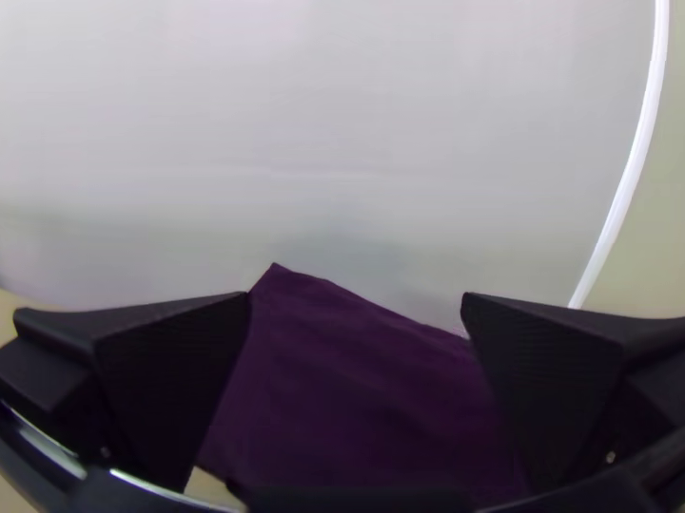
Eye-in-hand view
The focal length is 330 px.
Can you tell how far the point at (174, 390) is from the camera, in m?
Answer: roughly 0.07 m
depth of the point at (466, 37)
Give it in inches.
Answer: roughly 11 in
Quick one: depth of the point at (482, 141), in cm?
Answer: roughly 35 cm
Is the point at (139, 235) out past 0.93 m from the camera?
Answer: nope
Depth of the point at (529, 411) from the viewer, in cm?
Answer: roughly 6 cm
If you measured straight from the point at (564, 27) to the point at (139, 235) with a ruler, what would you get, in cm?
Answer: roughly 63 cm
